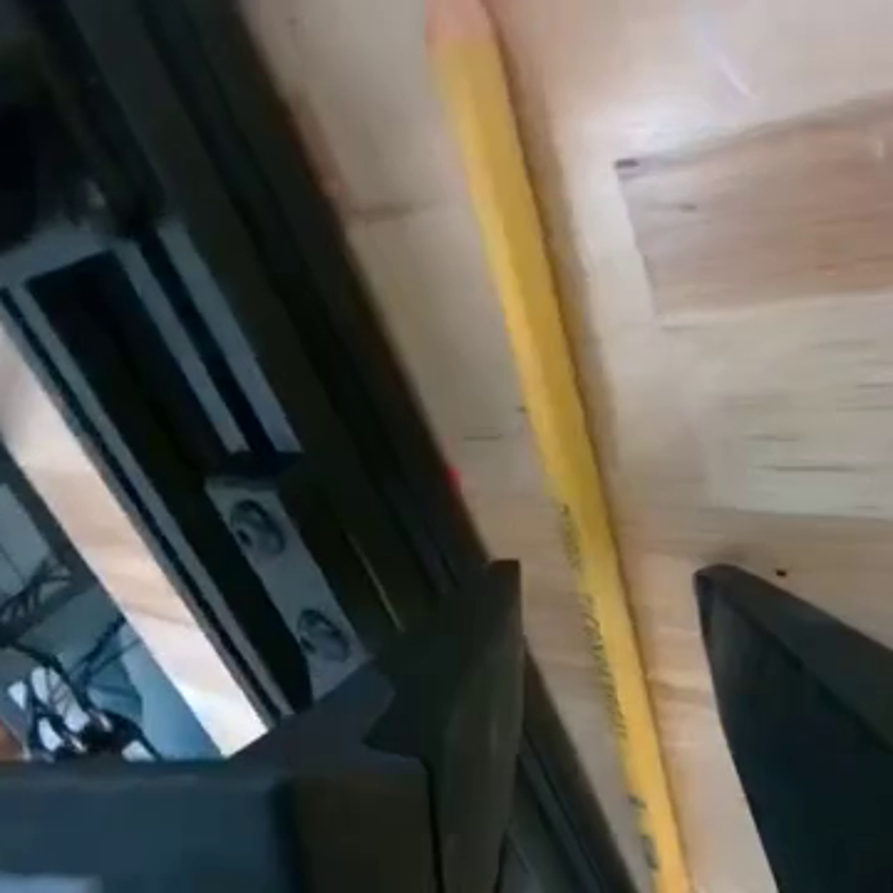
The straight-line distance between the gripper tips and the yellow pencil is 70 mm.
